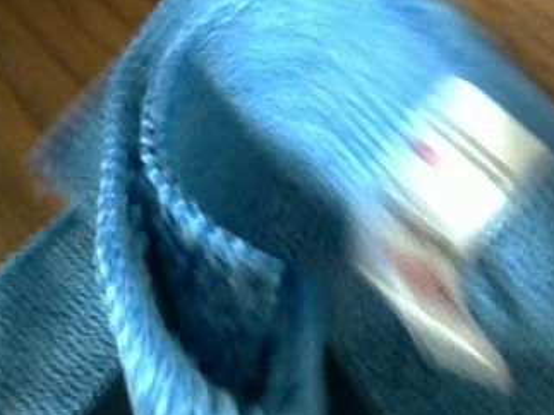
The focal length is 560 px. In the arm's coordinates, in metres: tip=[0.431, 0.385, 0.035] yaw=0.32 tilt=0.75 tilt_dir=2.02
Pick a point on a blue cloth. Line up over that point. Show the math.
Blue cloth: pixel (313, 86)
Going straight down, the gripper lands at: (249, 352)
Gap right in the picture ≈ 0.017 m
Gap up in the picture ≈ 0.062 m
Picture right, in the arm's axes = (cos(yaw), sin(yaw)) = (cos(0.32), sin(0.32)) = (0.949, 0.315)
Picture up, in the arm's axes = (-sin(yaw), cos(yaw)) = (-0.315, 0.949)
Move = gap right × picture right + gap up × picture up = 0.017 × (0.949, 0.315) + 0.062 × (-0.315, 0.949) = (-0.003, 0.064) m
Target = tip + move = (0.431, 0.385) + (-0.003, 0.064) = (0.428, 0.449) m
Distance to move = √((-0.003)² + 0.064²) = 0.064 m
Lined up before moving (within 0.02 m)? 0.064 ≥ 0.02, so no
